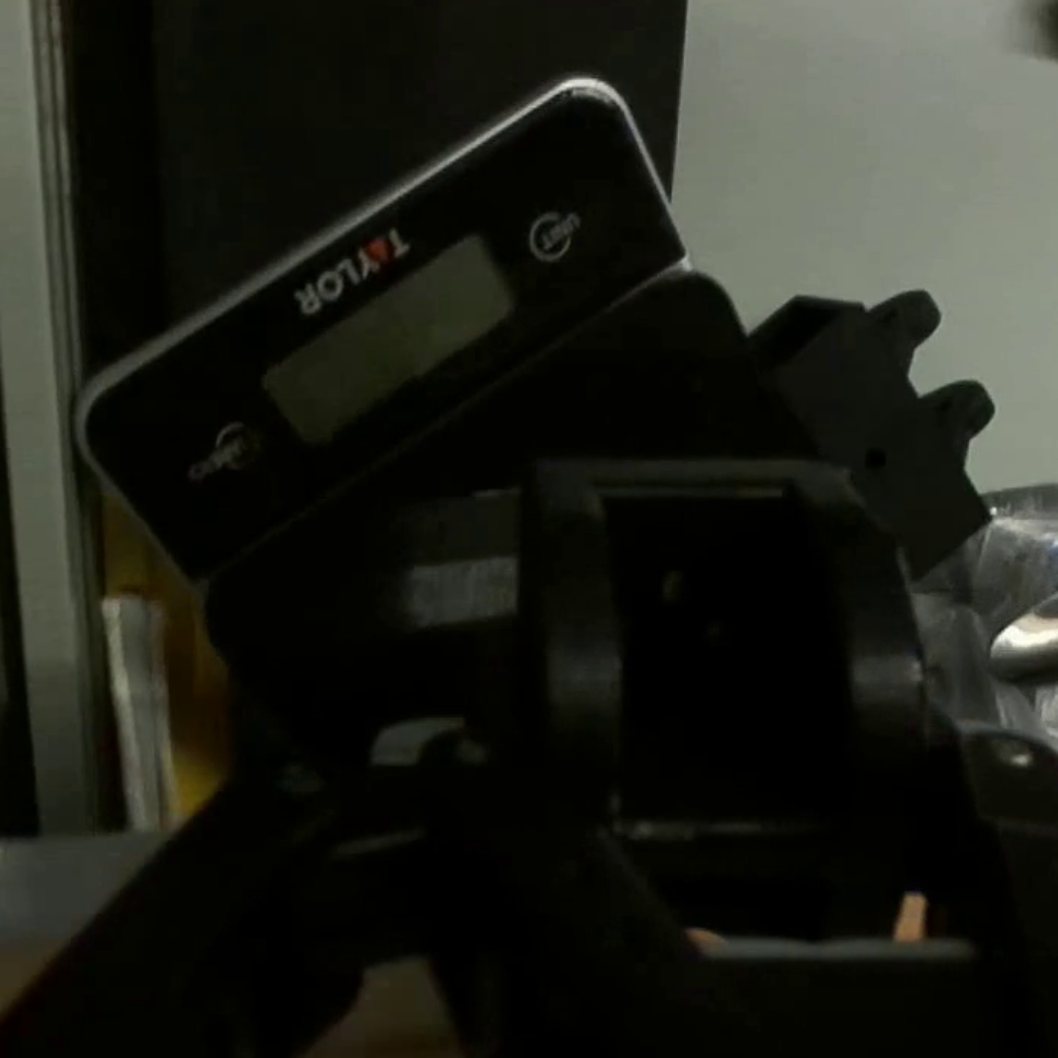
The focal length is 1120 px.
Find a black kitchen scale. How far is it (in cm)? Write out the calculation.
Location: (494, 331)
Endpoints: (162, 545), (687, 263)
Size in pixels = sqrt((687 - 162)^2 + (545 - 263)^2) = 596 px
True size ≈ 14.2 cm
Depth = focal length * true size / size in pixels = 1120 * 14.2 / 596 = 26.7 cm
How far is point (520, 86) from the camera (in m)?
0.262
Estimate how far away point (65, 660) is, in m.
0.245
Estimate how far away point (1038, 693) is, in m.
0.330
